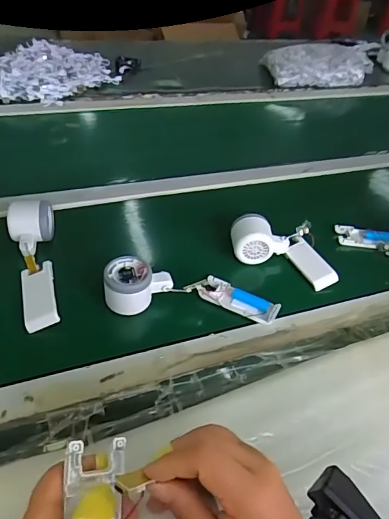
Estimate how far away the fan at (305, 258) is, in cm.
64.0
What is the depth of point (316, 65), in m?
1.172
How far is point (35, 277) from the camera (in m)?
0.538
